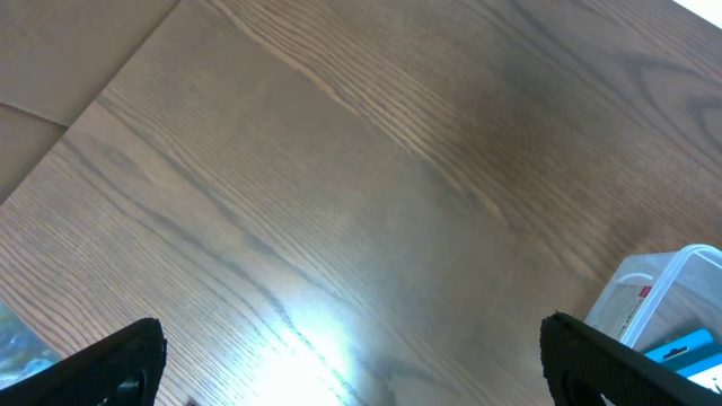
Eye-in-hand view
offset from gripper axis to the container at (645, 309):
0.241 m to the right, then 0.146 m down
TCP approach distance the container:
0.168 m
